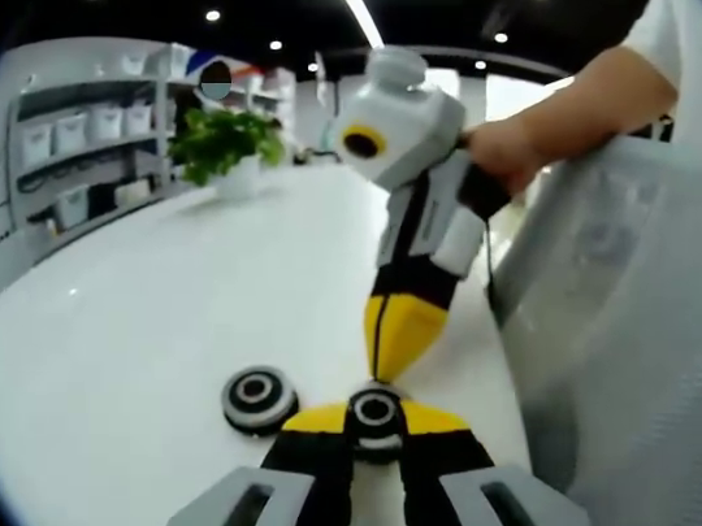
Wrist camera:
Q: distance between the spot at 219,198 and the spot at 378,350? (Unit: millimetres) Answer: 897 millimetres
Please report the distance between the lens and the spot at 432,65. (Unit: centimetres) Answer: 405.4 centimetres
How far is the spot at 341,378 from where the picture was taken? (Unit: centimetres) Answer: 16.3 centimetres
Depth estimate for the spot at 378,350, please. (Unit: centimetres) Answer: 13.9 centimetres
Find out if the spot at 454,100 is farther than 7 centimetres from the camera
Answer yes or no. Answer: Yes
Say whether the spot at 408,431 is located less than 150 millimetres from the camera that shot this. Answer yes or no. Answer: Yes
